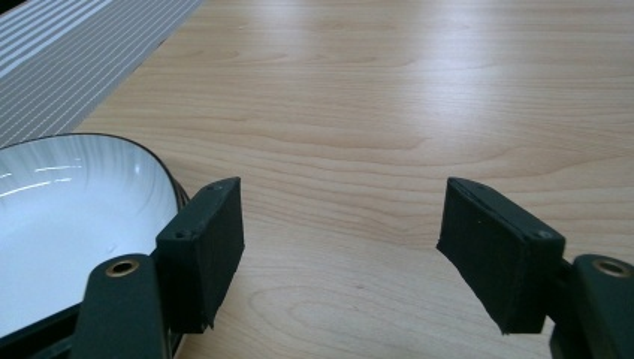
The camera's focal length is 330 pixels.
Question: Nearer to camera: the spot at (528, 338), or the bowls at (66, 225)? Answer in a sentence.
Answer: Between the spot at (528, 338) and the bowls at (66, 225), the one closer to the camera is the spot at (528, 338).

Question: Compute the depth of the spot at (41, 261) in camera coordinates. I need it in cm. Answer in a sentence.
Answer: The spot at (41, 261) appears at a camera distance of 16.7 cm.

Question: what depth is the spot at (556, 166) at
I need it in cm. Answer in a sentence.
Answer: From the viewpoint of this photo, the spot at (556, 166) is 19.2 cm away.

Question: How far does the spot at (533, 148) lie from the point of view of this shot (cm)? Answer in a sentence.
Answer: From the lens, the spot at (533, 148) is about 20.3 cm away.

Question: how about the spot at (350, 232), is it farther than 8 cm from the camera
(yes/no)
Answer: yes

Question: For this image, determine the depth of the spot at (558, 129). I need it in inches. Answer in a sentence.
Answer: The spot at (558, 129) lies at roughly 8.3 in from the camera.

